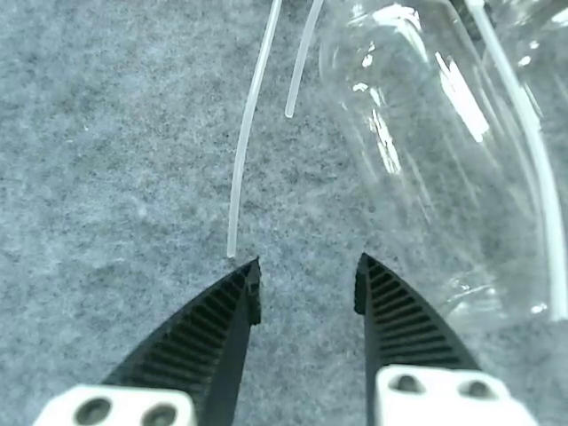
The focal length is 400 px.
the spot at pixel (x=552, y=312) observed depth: 12.8 cm
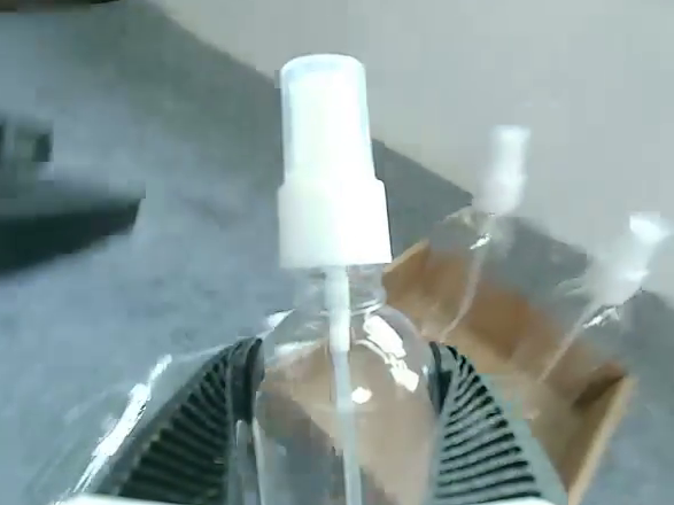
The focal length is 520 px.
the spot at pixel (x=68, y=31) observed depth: 55.0 cm
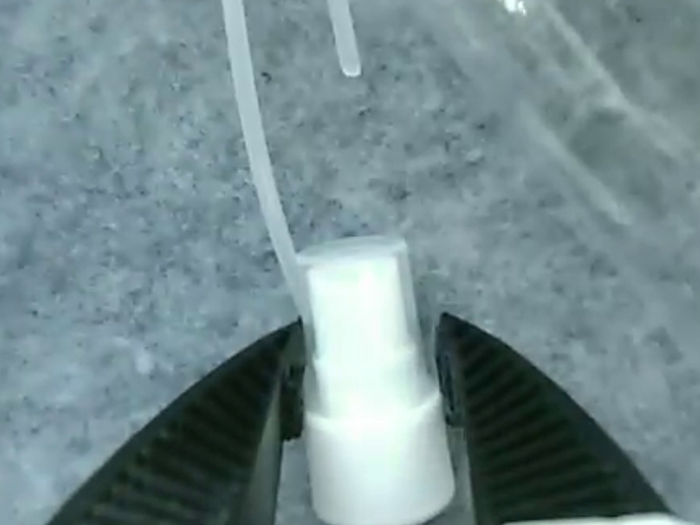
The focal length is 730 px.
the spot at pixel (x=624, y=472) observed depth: 8.8 cm
